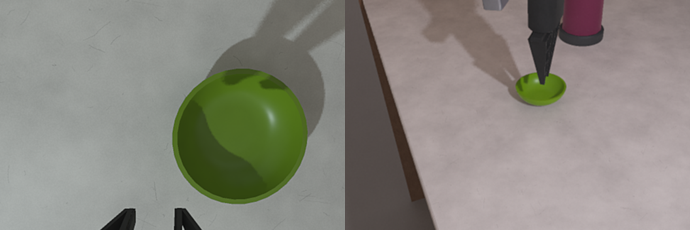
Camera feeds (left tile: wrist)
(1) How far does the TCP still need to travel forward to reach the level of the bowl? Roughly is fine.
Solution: About 70mm
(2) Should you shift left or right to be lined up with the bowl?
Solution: Right
